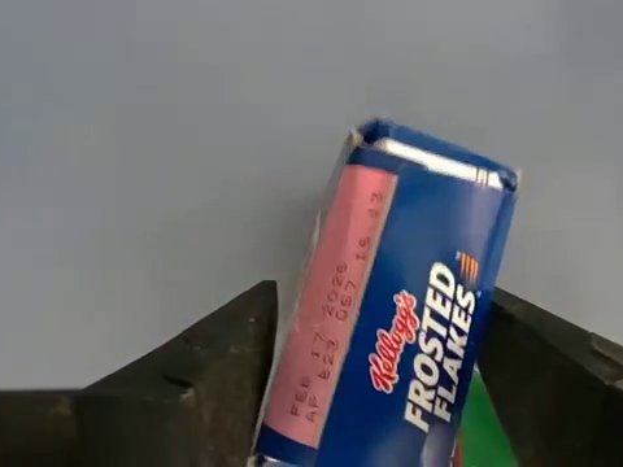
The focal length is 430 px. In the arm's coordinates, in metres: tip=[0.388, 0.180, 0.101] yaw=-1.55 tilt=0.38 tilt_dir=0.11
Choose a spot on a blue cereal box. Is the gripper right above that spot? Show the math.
Blue cereal box: at (374, 369)
Where the gripper would land: (382, 304)
Offset right in the image ≈ -0.003 m
Offset up in the image ≈ -0.008 m
Image right, in the arm's axes = (cos(yaw), sin(yaw)) = (cos(-1.55), sin(-1.55)) = (0.021, -1.000)
Image up, in the arm's axes = (-sin(yaw), cos(yaw)) = (1.000, 0.021)
Move = offset right × image right + offset up × image up = -0.003 × (0.021, -1.000) + (-0.008) × (1.000, 0.021) = (-0.008, 0.003) m
Goal = tip + move = (0.388, 0.180) + (-0.008, 0.003) = (0.380, 0.183) m
Distance to move = √((-0.008)² + 0.003²) = 0.009 m
Lined up (within 0.02 m)? 0.009 < 0.02, so yes
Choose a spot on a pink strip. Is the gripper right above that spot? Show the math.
Pink strip: at (316, 348)
Where the gripper would land: (382, 304)
Offset right in the image ≈ -0.015 m
Offset up in the image ≈ -0.004 m
Image right, in the arm's axes = (cos(yaw), sin(yaw)) = (cos(-1.55), sin(-1.55)) = (0.021, -1.000)
Image up, in the arm's axes = (-sin(yaw), cos(yaw)) = (1.000, 0.021)
Move = offset right × image right + offset up × image up = -0.015 × (0.021, -1.000) + (-0.004) × (1.000, 0.021) = (-0.004, 0.015) m
Goal = tip + move = (0.388, 0.180) + (-0.004, 0.015) = (0.384, 0.195) m
Distance to move = √((-0.004)² + 0.015²) = 0.016 m
Lined up (within 0.02 m)? 0.016 < 0.02, so yes
